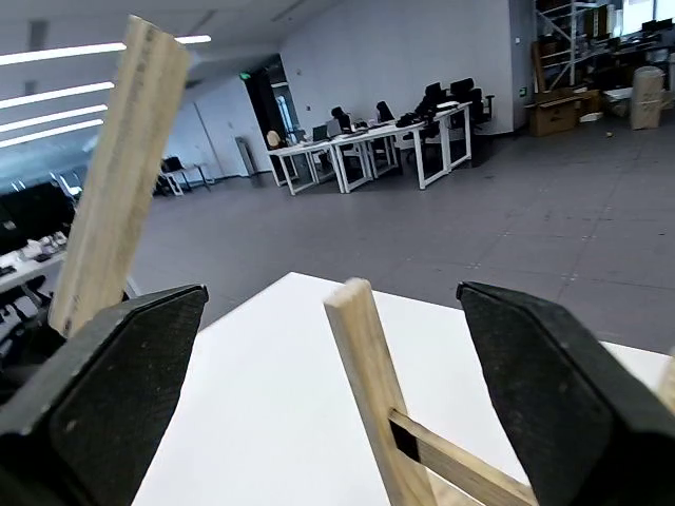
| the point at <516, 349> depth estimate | 7.1 centimetres |
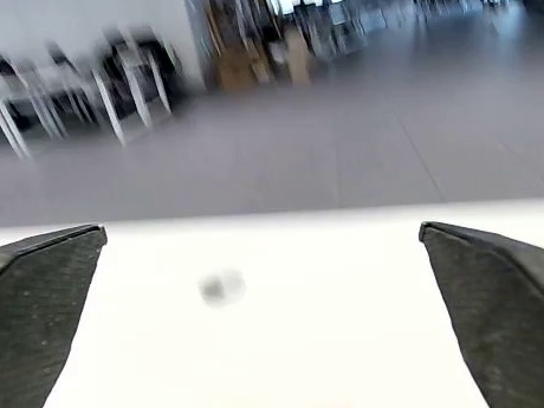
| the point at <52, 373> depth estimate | 7.3 centimetres |
